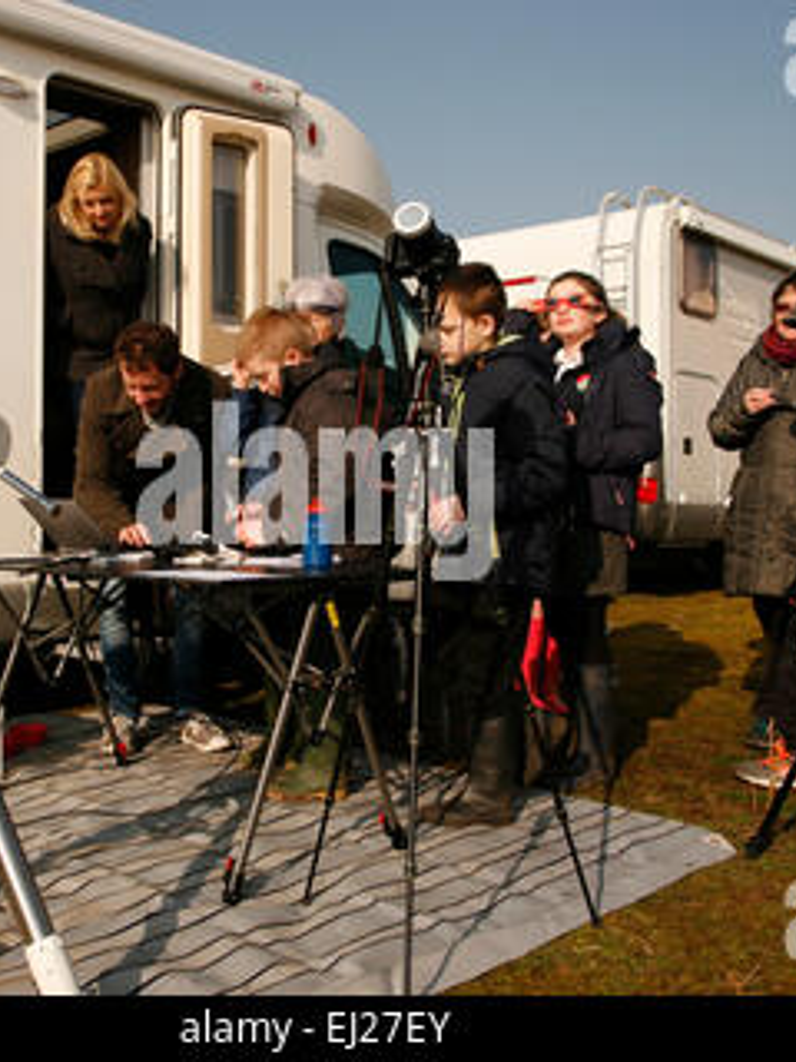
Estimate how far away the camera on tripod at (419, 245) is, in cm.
274.6
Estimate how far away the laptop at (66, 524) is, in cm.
227.1
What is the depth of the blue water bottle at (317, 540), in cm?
310.0
